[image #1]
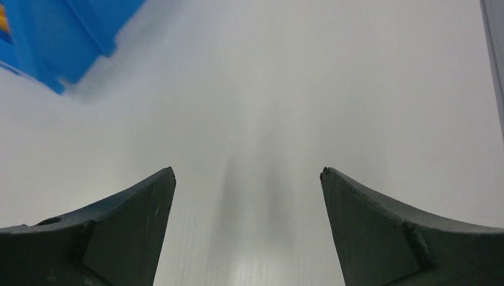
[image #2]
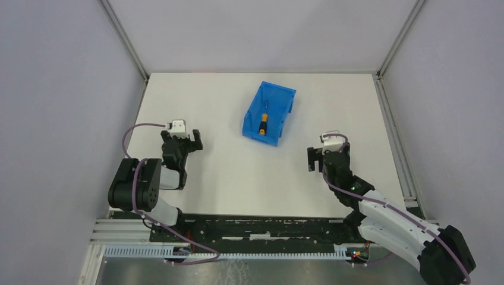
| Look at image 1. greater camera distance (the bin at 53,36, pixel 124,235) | The bin at 53,36. |
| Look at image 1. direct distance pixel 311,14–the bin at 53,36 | 27 centimeters. |
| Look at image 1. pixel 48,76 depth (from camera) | 21 centimeters. |
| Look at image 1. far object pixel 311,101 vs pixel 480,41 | Pixel 480,41. |
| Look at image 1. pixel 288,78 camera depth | 29 centimeters. |
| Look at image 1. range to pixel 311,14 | 31 centimeters. |
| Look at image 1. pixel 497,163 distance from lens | 29 centimeters. |
